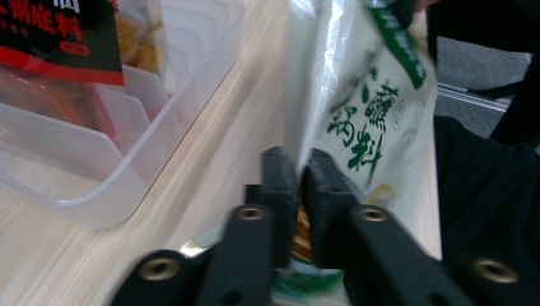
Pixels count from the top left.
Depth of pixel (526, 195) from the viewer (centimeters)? The camera is 26.7 centimeters from pixel (526, 195).
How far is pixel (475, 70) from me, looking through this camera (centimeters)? Close to 144.8 centimeters.
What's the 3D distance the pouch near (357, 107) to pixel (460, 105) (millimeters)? It's about 1383 millimeters.
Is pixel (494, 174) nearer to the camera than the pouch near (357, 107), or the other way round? Pretty sure it's the pouch near (357, 107).
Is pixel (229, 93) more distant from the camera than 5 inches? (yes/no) yes
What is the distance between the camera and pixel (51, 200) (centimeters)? That's 12.5 centimeters.
